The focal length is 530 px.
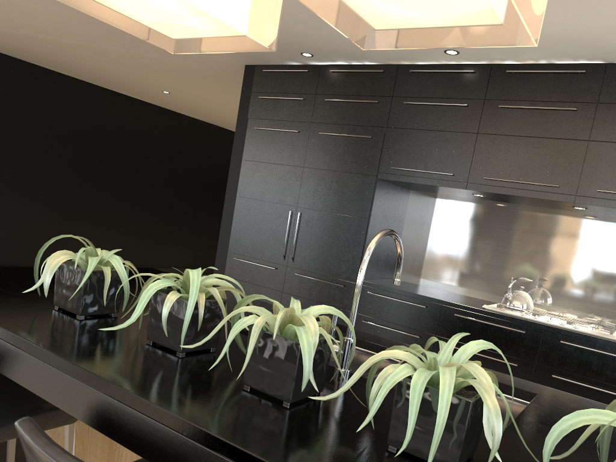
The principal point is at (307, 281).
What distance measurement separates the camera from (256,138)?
4846mm

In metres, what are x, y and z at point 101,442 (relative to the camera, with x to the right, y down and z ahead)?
(-0.81, 0.63, 2.08)

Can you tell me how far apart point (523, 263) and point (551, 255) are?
0.22 meters

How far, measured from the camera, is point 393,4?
1408 mm

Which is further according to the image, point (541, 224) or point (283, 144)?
point (283, 144)

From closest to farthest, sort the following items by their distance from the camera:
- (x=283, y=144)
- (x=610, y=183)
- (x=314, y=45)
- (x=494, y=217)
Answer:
(x=610, y=183), (x=314, y=45), (x=494, y=217), (x=283, y=144)

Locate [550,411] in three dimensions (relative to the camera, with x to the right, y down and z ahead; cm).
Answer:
(67, 36, 148)

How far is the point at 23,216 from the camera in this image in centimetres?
701

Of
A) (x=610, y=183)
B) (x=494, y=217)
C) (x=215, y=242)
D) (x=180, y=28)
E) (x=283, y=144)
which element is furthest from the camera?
(x=215, y=242)

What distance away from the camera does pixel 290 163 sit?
4.65 meters

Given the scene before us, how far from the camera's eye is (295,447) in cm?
98

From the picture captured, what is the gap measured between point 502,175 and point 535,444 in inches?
111

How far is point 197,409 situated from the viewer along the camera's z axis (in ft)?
3.51

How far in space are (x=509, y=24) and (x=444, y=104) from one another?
249 centimetres

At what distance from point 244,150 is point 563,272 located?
2.93m

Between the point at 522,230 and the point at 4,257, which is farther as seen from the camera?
the point at 4,257

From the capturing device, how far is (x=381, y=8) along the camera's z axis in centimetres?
145

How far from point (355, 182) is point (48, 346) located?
3313 mm

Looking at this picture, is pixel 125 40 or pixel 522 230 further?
pixel 125 40

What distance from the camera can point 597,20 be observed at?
9.11 feet

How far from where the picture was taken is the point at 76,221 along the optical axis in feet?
25.1

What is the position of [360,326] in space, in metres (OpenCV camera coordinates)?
(0.43, 0.36, 4.29)

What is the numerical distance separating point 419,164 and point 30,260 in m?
5.65
